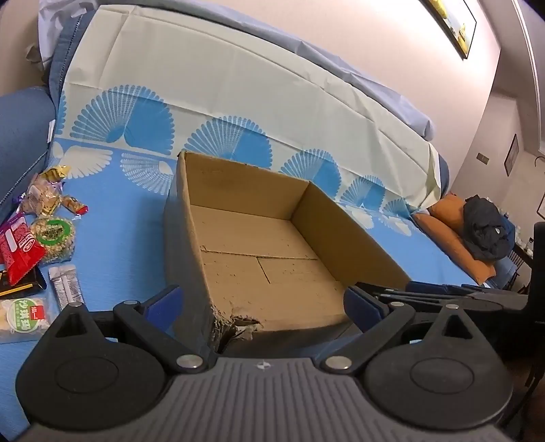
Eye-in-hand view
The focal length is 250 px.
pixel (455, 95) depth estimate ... 45.4in
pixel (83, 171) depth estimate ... 17.8in
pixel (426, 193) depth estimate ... 47.4in
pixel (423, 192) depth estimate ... 47.3in
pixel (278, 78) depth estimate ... 25.4in
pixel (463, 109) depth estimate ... 49.1in
